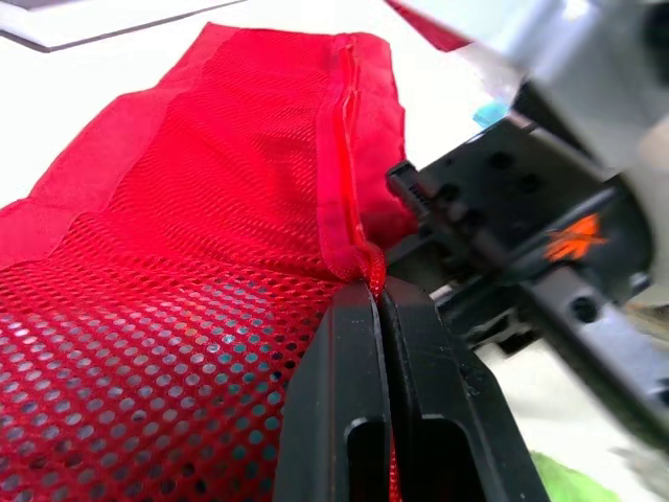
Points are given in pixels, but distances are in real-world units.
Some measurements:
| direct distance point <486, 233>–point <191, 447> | 8 centimeters |
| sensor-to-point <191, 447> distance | 8 centimeters |
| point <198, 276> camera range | 12 centimeters |
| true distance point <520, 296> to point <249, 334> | 7 centimeters |
